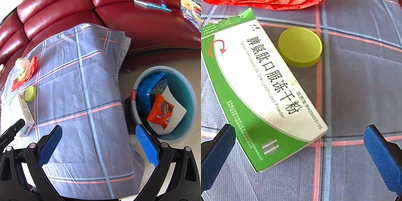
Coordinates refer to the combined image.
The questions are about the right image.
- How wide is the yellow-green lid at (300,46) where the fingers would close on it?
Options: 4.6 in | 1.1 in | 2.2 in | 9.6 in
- 2.2 in
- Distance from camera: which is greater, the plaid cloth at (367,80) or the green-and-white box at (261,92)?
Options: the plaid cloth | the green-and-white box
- the plaid cloth
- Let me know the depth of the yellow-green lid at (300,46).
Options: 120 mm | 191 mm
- 191 mm
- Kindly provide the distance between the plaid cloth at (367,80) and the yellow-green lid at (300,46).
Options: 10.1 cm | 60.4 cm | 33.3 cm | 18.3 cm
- 10.1 cm
